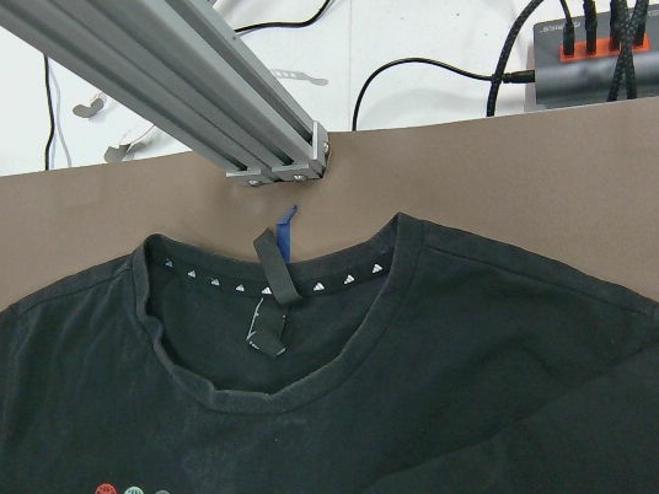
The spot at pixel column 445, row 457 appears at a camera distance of thirty-one centimetres.
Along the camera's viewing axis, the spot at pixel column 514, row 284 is thirty-two centimetres out.
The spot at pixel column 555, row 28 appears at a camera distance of forty-three centimetres.
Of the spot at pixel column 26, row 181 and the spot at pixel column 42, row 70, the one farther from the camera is the spot at pixel column 42, row 70.
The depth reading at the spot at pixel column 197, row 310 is thirty-nine centimetres.
